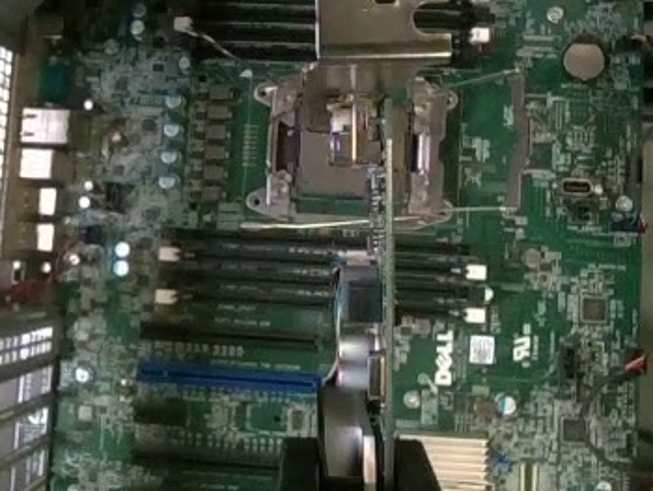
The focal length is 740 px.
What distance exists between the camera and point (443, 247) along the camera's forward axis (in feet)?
1.195

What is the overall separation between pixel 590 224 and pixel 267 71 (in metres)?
0.178

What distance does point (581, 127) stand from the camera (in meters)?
0.366

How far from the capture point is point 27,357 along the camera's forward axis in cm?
34.0

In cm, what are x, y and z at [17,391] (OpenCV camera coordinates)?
(-14.1, 6.6, 33.5)

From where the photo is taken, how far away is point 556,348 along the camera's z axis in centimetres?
36.4

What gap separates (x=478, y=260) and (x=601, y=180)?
7.3 centimetres

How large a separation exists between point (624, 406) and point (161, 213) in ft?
0.805

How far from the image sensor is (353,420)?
139mm

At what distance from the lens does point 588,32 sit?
367mm

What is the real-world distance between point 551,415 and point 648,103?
16.2 cm

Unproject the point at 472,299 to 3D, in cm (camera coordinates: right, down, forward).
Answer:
(7.1, 2.6, 36.4)

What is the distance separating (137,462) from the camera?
1.222 ft

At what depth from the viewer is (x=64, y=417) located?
376 millimetres

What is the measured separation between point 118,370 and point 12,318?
6.5 cm

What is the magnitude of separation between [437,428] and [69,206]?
215mm

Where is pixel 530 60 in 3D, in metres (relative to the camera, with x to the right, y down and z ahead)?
(0.103, -0.094, 0.368)

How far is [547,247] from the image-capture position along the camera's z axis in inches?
14.40
